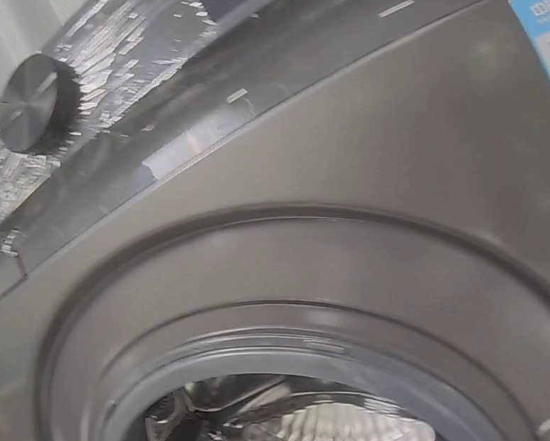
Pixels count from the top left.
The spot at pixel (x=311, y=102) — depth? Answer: roughly 163 mm
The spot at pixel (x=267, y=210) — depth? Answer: roughly 176 mm
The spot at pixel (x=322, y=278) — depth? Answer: roughly 183 mm
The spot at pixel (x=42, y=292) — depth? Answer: roughly 211 mm
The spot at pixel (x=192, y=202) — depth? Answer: roughly 181 mm
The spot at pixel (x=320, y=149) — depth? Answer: roughly 166 mm
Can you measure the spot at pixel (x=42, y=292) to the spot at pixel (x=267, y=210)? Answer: roughly 162 mm
